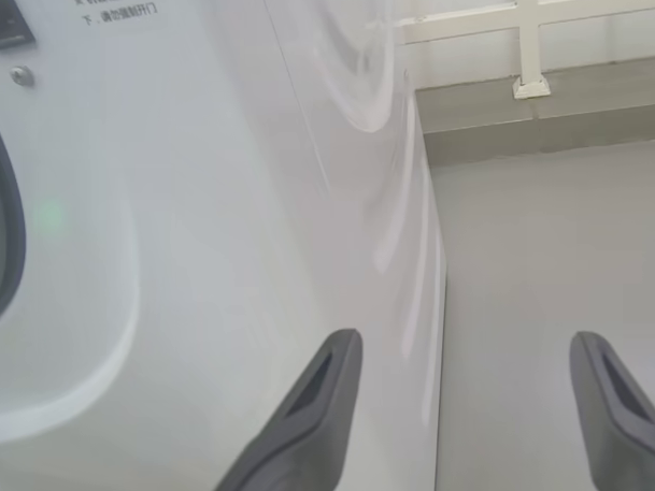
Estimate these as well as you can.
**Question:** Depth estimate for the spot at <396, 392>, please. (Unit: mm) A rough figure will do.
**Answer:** 383

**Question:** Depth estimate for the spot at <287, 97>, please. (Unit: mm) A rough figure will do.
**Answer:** 249

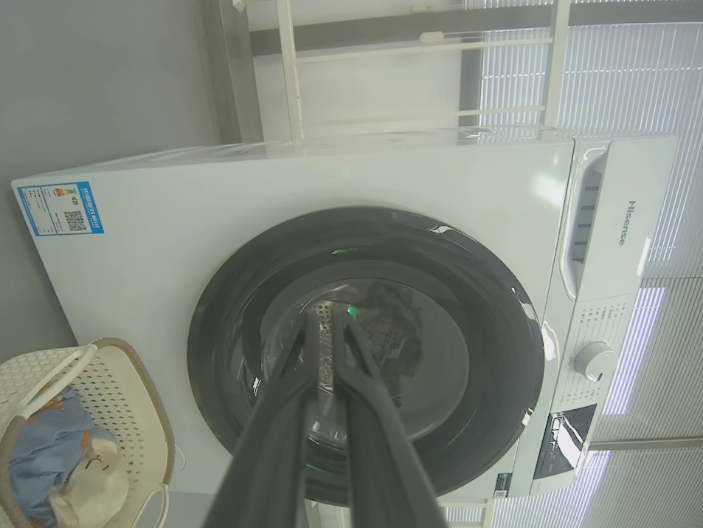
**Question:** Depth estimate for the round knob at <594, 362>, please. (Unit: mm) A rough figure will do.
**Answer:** 498

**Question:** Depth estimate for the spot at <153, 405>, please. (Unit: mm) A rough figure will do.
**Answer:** 536

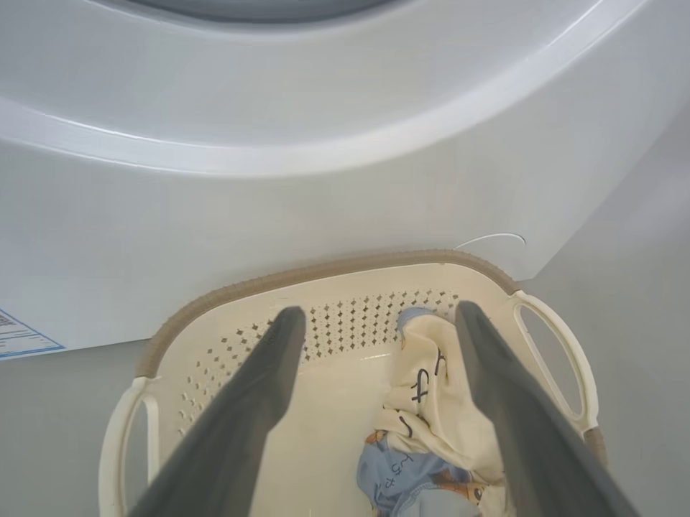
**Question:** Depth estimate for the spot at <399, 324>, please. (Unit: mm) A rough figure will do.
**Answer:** 344

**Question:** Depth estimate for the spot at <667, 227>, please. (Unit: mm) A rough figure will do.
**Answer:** 497

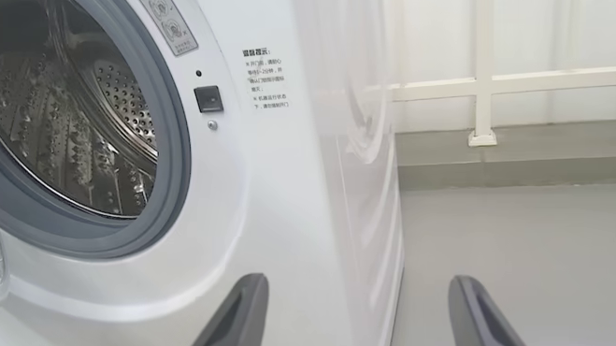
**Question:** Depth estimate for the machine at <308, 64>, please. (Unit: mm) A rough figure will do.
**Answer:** 349

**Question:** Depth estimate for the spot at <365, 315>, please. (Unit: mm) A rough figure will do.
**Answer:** 501

